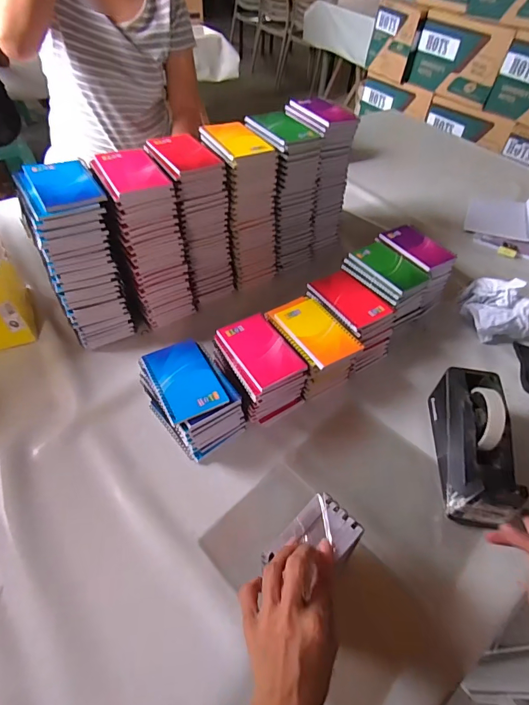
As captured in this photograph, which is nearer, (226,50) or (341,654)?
(341,654)

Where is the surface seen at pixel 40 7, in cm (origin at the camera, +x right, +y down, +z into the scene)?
(-39.1, -60.3, 70.2)

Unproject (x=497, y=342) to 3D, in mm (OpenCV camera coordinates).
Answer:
(450, -20, 773)

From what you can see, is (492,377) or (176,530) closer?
(176,530)

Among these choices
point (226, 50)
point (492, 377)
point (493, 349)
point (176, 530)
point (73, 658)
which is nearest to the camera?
point (73, 658)

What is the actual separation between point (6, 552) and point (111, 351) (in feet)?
1.079

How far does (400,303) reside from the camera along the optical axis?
0.681 m

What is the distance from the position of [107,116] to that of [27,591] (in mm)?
955

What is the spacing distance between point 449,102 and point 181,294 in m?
1.767

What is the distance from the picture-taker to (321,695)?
312mm

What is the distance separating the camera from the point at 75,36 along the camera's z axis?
828 mm

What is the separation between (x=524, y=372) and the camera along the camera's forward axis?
0.699 metres

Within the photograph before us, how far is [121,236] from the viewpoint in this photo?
23.83 inches

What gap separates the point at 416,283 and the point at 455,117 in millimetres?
1574

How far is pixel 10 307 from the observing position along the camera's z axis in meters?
0.629

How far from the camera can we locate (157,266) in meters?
0.662

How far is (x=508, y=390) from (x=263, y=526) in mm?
477

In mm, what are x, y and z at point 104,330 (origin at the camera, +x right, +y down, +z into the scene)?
(-274, -38, 688)

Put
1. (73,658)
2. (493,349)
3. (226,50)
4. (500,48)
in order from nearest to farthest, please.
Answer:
(73,658) → (493,349) → (500,48) → (226,50)

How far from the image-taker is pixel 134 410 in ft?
2.040

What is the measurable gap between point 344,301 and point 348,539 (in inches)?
15.36

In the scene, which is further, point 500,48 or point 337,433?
point 500,48

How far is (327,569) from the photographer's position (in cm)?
37.2
